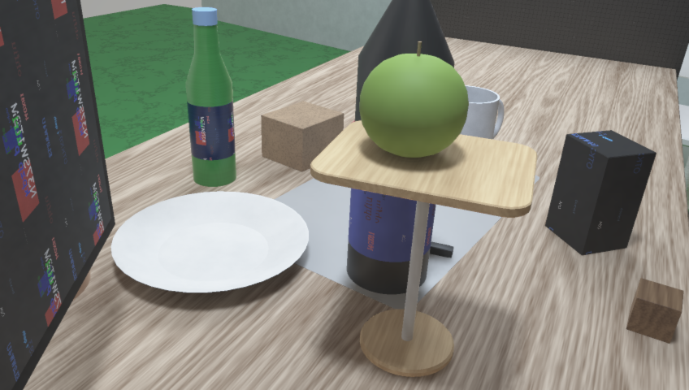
Work out how far the plate at (210, 241) is from the camera's viewpoint.
Options: 0.397 meters | 0.142 meters | 0.238 meters | 0.663 meters
0.663 meters
Depth to the box at (299, 133), please.
Options: 0.827 meters | 1.385 meters
0.827 meters
Tell me the distance from the viewpoint to the cube at (656, 310).
Options: 0.314 meters | 0.541 meters
0.541 meters
Seen from the camera, which is farther off, the spot at (635, 271) or the spot at (10, 285)?
Options: the spot at (635, 271) | the spot at (10, 285)
the spot at (635, 271)
Depth of the spot at (32, 333) from the viewer?
Options: 0.677 meters | 0.084 meters | 0.338 meters | 0.169 meters
0.338 meters
what is distance of the spot at (99, 192) to the camera
Options: 0.717 meters | 0.452 meters
0.452 meters
The plate at (210, 241) and the cube at (656, 310): distance?
Options: 0.853 meters | 0.254 meters | 0.465 meters
0.465 meters
Depth to the spot at (624, 193), please.
Options: 1.348 meters | 2.778 meters | 5.724 meters | 0.654 meters
0.654 meters
